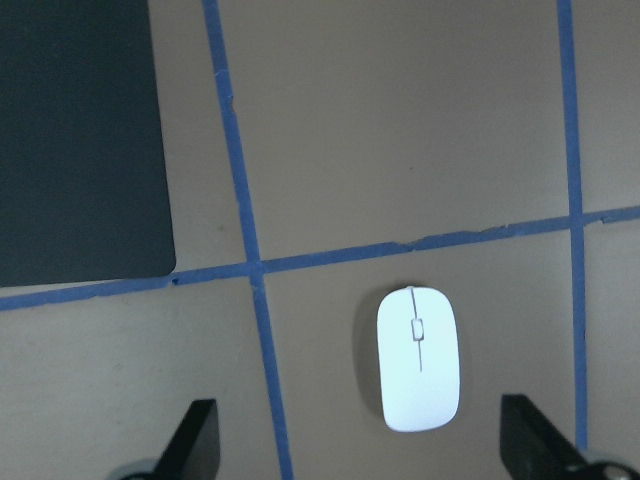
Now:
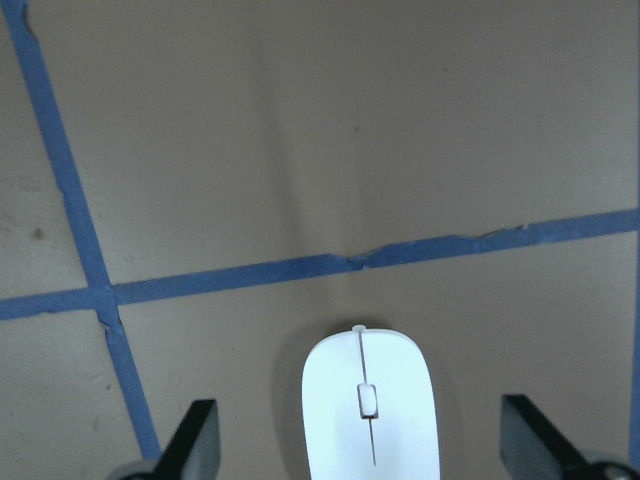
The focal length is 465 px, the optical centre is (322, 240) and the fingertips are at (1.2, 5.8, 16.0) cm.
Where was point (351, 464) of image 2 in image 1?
[406, 371]
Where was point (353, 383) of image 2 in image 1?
[408, 318]
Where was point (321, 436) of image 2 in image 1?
[389, 352]
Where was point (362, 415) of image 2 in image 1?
[414, 338]
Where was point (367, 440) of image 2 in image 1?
[416, 354]
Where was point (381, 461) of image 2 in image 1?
[425, 369]
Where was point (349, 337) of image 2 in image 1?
[405, 291]
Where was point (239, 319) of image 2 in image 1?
[336, 283]
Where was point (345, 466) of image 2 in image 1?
[403, 372]
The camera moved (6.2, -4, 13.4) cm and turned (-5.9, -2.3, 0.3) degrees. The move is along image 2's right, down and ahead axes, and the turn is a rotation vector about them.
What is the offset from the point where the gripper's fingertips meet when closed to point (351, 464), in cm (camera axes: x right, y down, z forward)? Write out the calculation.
Same point in image 1: (406, 371)
Lens distortion: small
Corrected for the turn = (406, 371) rotated by (5.9, 2.3, -0.3) degrees = (424, 321)
Disparity in y = 321 - 464 = -143 px
Pixels from centre = 321 - 240 = 81 px
Depth = (focal length * move down - pixels from centre * move ahead) / disparity = (465 * (-4) - 81 * 13.4) / (-143) = (-1860 - 1085.4) / (-143) = -2945.4 / (-143) = 20.6 cm
Right of the camera = (x - centre x) * depth / focal length = (351 - 322) * 20.6 / 465 = 1.3 cm
Down from the camera = (y - centre y) * depth / focal length = (464 - 240) * 20.6 / 465 = 9.9 cm
From the fingertips = (right, down, depth) - fingertips = (1.3, 9.9, 20.6) - (1.2, 5.8, 16.0) = (0.1, 4.1, 4.6) cm
Between the fingers? no
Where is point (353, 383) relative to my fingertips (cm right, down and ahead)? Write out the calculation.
Same point in image 1: (408, 318)
Lens distortion: small
Corrected for the turn = (408, 318) rotated by (5.9, 2.3, -0.3) degrees = (427, 269)
Disparity in y = 269 - 383 = -114 px
Pixels from centre = 269 - 240 = 29 px
Depth = (focal length * move down - pixels from centre * move ahead) / disparity = (465 * (-4) - 29 * 13.4) / (-114) = (-1860 - 388.6) / (-114) = -2248.6 / (-114) = 19.7 cm
Right of the camera = (x - centre x) * depth / focal length = (353 - 322) * 19.7 / 465 = 1.3 cm
Down from the camera = (y - centre y) * depth / focal length = (383 - 240) * 19.7 / 465 = 6.1 cm
From the fingertips = (right, down, depth) - fingertips = (1.3, 6.1, 19.7) - (1.2, 5.8, 16.0) = (0.1, 0.3, 3.7) cm
Between the fingers? no
